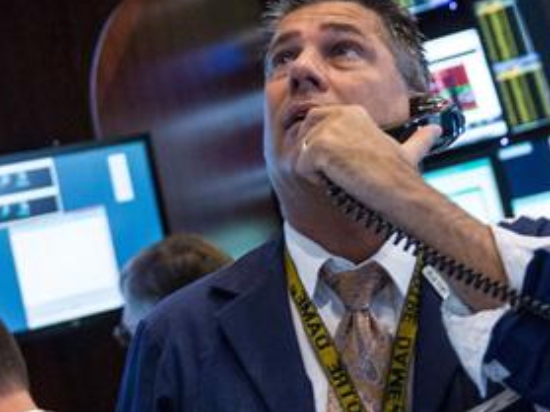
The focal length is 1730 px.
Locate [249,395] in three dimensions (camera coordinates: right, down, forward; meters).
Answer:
(-0.03, 0.19, 1.77)

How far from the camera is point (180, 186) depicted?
4.90m

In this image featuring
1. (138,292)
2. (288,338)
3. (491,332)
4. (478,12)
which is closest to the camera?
(491,332)

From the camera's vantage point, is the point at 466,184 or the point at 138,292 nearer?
the point at 138,292

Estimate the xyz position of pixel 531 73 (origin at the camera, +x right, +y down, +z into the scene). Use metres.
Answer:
(0.80, -0.41, 5.42)

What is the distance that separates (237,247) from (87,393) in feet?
2.66

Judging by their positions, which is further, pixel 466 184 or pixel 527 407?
pixel 466 184

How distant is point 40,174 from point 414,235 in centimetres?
274

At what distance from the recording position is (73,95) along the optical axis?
14.7 ft

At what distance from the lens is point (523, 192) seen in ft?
18.1

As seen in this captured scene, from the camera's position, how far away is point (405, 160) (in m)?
1.50

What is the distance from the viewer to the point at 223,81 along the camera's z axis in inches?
207

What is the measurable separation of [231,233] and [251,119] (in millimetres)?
453

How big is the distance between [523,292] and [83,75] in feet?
10.4

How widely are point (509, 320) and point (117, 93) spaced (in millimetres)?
3265

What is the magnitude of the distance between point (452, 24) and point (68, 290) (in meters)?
1.96

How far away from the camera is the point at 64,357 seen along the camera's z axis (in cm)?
443

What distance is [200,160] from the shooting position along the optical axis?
5.03m

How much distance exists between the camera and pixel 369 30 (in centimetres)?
196

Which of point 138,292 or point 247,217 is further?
point 247,217

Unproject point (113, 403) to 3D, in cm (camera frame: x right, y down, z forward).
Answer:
(-42, 51, 444)

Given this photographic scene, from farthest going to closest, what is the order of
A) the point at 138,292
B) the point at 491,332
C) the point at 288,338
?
the point at 138,292 > the point at 288,338 > the point at 491,332

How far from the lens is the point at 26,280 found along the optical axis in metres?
4.02
